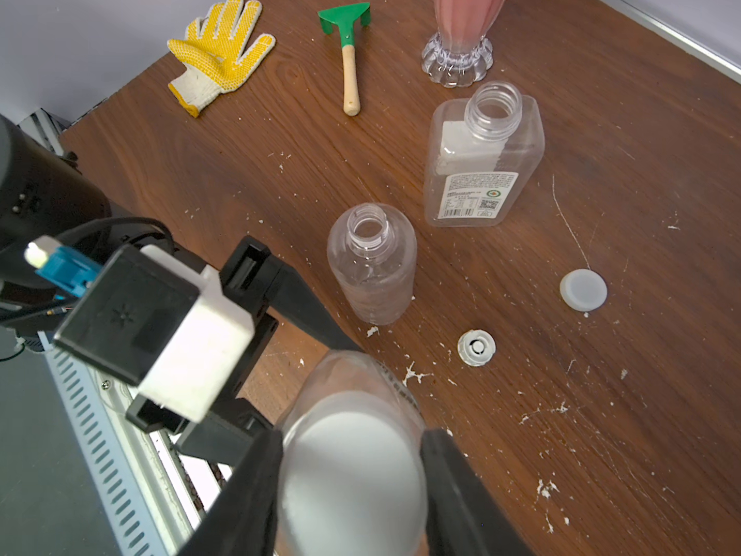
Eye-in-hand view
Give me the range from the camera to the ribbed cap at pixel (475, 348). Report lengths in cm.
34.9 cm
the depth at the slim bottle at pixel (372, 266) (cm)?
25.9 cm
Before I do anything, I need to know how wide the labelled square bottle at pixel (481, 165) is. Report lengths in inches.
3.8 in
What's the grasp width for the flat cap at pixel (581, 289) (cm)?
4.8 cm
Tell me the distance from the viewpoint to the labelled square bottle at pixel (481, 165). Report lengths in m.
0.298 m
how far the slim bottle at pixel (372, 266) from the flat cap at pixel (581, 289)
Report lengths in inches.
10.0 in
